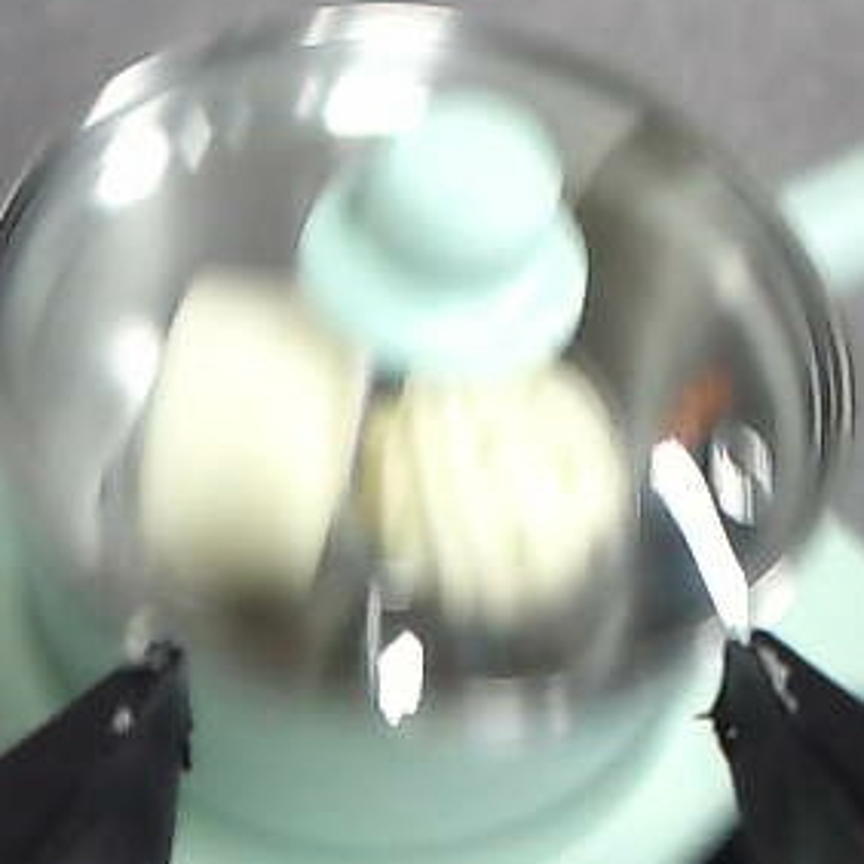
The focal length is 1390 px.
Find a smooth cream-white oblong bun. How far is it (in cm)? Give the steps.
Pixel: (258, 393)
Endpoints: (147, 414), (354, 455)
Size in pixels = sqrt((354 - 147)^2 + (455 - 414)^2) = 211 px
Physical size: about 4.0 cm
Depth = focal length * physical size / size in pixels = 1390 * 4.0 / 211 = 26.4 cm
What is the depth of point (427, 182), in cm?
22.4
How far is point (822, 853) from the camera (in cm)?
9.6
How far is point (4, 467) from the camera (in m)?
0.227
